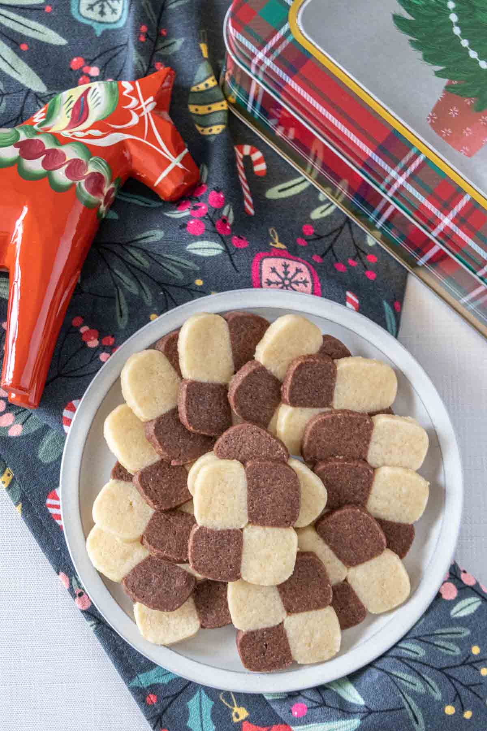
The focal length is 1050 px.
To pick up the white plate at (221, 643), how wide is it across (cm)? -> 21.0 centimeters
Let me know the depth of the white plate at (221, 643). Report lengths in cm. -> 55.5 centimeters
